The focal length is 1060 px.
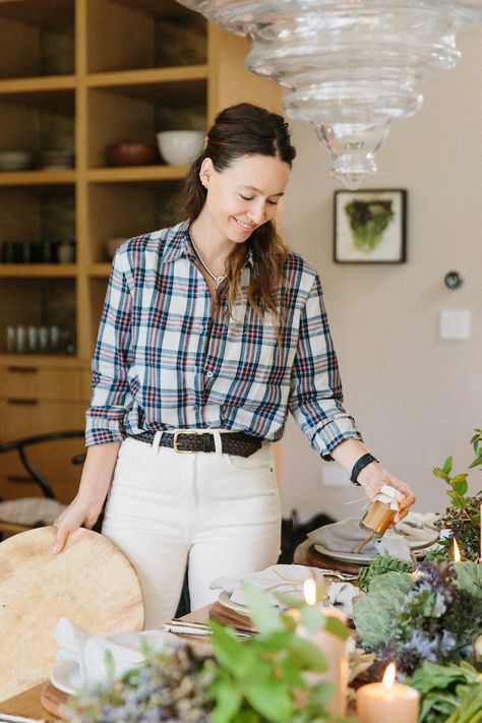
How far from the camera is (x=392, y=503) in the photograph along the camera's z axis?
1.74 m

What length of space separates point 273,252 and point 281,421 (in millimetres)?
338

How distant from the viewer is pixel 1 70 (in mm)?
4551

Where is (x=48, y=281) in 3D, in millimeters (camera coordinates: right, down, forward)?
(-889, -371, 4867)

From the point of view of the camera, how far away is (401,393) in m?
4.22

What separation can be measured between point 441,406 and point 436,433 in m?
0.11

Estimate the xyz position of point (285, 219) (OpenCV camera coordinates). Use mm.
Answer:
(183, -588, 4359)

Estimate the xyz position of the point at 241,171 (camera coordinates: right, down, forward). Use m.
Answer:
(0.00, -0.35, 1.94)

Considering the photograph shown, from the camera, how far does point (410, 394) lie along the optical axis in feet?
13.8

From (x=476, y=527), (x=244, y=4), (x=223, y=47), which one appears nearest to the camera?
(x=244, y=4)

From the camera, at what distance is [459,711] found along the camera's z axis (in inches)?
41.6

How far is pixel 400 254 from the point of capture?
4145 millimetres

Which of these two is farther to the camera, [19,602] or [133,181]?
[133,181]

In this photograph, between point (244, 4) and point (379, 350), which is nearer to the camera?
point (244, 4)

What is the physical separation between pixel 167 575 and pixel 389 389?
236 cm

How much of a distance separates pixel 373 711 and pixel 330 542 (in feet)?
3.44

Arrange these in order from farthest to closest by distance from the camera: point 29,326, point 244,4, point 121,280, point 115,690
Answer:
point 29,326 > point 121,280 > point 244,4 > point 115,690

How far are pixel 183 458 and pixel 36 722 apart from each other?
81 cm

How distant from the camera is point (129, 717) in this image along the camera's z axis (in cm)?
87

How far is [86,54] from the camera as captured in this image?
13.8ft

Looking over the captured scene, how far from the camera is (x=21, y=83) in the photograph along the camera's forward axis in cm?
435

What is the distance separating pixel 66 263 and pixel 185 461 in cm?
254

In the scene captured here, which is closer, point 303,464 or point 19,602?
point 19,602
